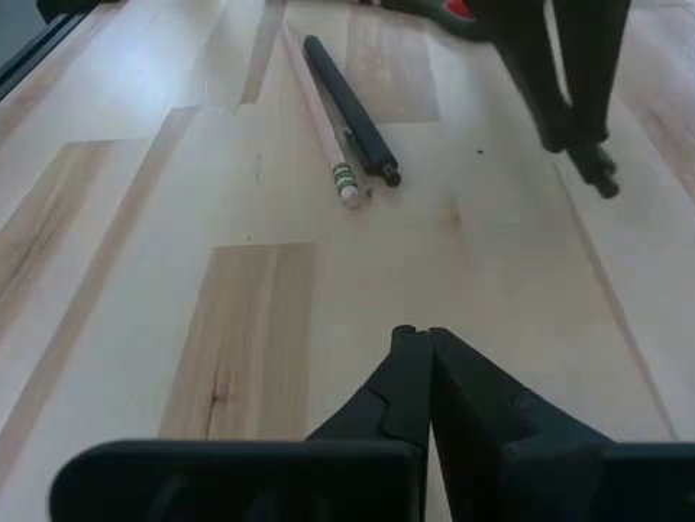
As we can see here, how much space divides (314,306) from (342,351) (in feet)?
0.063

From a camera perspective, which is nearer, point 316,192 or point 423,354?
point 423,354

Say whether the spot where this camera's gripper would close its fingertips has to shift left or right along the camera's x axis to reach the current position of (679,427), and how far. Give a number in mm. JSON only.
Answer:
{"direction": "right", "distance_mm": 66}

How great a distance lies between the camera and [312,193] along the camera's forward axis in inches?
7.41

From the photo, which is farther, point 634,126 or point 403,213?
point 634,126

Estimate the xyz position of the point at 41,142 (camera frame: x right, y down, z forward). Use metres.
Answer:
(-0.145, -0.056, 0.232)

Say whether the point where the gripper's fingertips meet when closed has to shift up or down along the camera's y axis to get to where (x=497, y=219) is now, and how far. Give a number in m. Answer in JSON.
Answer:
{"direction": "up", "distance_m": 0.034}

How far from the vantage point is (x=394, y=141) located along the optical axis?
0.207 meters

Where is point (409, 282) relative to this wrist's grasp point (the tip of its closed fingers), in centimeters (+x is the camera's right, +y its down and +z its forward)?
(0.2, -1.2, 4.5)

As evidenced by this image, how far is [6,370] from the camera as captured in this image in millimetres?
146

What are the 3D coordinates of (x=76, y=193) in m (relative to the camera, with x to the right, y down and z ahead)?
(-0.113, -0.028, 0.203)

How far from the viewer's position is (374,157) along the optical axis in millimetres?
190

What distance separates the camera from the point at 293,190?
0.626ft

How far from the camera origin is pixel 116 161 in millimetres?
216

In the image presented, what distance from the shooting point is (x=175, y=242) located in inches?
6.95

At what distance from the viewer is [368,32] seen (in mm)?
287

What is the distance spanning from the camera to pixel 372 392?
72 millimetres

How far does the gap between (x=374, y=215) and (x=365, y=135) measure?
0.044 m

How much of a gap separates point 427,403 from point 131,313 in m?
0.119

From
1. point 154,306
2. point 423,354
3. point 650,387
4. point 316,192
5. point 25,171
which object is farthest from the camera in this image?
point 25,171

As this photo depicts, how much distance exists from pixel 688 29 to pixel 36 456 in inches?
14.16

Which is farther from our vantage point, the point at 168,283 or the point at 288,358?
the point at 168,283

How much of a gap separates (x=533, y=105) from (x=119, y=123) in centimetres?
19.4

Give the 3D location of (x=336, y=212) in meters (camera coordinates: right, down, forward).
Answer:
(-0.004, -0.018, 0.179)

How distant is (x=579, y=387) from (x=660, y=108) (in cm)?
15.9

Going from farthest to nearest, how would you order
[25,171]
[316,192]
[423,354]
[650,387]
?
[25,171], [316,192], [650,387], [423,354]

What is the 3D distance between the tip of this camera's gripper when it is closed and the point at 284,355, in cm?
4.9
